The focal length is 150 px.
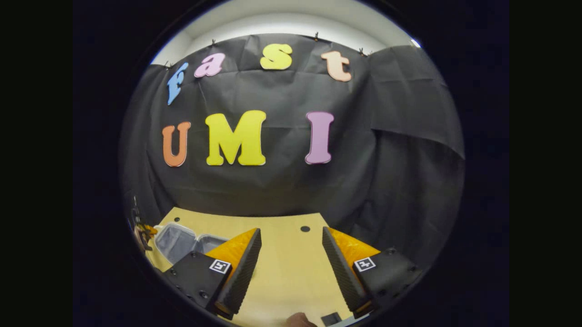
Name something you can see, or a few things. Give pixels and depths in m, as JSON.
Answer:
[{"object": "yellow wooden table", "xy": [286, 272], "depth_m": 0.459}]

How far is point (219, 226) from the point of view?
72.0 centimetres

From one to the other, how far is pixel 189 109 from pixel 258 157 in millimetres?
510

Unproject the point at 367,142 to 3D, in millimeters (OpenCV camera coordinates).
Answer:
(483, -239, 797)

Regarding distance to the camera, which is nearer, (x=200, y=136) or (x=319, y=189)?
(x=200, y=136)

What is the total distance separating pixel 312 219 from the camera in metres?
0.839

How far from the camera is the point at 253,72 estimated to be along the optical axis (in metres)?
0.581

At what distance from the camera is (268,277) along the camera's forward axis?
1.410ft

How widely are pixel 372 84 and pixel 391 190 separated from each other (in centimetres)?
79.4

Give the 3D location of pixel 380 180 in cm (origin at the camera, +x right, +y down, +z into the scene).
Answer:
(59.0, 1.9, 82.3)

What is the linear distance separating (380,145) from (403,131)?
20.4 cm

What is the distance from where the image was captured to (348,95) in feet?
2.171

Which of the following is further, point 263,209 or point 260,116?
point 263,209

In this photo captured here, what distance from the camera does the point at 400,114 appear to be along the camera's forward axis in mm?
597

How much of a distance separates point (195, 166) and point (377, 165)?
107.8 cm

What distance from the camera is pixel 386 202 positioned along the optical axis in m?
0.783

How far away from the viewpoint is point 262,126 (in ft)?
2.187
